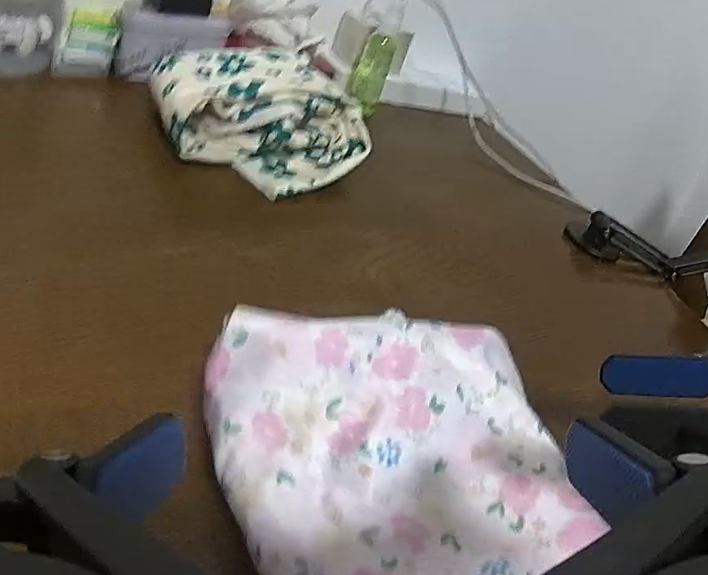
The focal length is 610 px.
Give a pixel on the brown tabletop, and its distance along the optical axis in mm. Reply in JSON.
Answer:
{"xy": [69, 196], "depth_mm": 354}

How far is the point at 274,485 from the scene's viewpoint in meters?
0.206

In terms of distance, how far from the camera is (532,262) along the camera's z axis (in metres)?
0.472

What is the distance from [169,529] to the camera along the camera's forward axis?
0.686 feet

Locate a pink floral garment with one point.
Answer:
(386,438)

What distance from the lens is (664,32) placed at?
2.778 ft

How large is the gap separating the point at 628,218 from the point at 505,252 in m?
0.796

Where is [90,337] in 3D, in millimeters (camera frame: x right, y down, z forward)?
(-128, 24, 272)

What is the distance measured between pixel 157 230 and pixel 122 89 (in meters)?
0.225

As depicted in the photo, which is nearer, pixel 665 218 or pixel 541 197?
pixel 541 197

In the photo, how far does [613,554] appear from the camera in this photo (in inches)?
2.53

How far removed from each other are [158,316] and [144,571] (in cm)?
24.7

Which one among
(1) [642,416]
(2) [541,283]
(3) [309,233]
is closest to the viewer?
(1) [642,416]

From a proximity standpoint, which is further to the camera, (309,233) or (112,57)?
(112,57)

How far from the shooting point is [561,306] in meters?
0.431

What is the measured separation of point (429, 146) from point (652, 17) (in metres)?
0.535

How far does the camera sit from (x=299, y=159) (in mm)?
457

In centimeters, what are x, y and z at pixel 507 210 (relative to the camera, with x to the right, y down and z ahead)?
(14.0, -7.0, 53.7)

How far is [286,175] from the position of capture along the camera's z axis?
1.454ft
